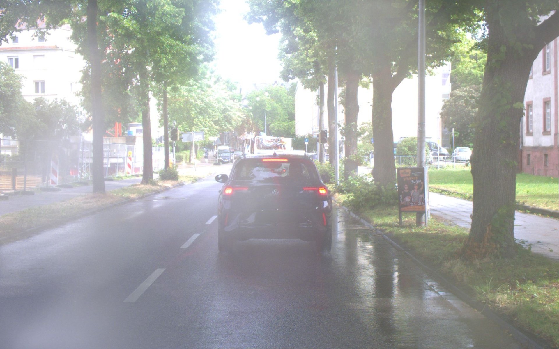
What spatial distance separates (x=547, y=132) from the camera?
186 feet

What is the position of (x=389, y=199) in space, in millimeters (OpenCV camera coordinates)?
(2790, 715, 24921)

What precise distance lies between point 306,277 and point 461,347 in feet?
15.9

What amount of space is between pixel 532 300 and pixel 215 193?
235 inches

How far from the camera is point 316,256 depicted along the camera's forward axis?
578 inches

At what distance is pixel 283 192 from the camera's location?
1471 centimetres

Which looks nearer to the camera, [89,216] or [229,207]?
[229,207]

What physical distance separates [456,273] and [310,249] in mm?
3102

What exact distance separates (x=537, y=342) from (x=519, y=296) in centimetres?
217

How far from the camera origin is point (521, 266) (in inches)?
484

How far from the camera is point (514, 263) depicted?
12378 millimetres

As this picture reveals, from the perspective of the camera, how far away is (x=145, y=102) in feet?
142

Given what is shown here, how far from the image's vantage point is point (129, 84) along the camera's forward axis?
43.7m

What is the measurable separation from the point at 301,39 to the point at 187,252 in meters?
34.2

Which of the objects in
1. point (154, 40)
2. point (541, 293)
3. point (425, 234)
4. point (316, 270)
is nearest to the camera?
point (541, 293)

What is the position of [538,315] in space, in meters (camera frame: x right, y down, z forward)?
(2.35, 1.29, 8.98)

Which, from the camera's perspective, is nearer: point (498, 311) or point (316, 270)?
point (498, 311)

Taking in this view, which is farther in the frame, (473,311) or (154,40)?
(154,40)

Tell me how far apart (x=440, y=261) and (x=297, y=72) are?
161 feet

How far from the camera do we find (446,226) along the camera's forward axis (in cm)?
2135

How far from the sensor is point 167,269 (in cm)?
1451

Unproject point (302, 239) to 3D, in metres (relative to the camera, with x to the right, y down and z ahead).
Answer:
(0.37, 1.00, 14.64)

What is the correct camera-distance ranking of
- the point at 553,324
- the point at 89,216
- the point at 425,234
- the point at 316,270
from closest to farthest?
the point at 553,324 < the point at 316,270 < the point at 425,234 < the point at 89,216
